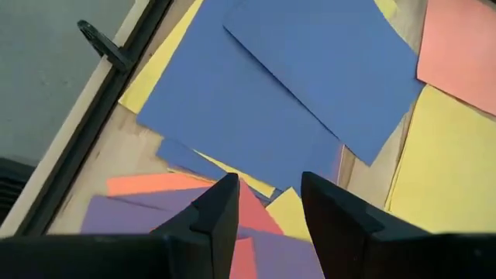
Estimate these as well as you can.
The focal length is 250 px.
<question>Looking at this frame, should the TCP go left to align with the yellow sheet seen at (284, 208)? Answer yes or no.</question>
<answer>No</answer>
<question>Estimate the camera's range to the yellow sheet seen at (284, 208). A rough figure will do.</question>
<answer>335 millimeters</answer>
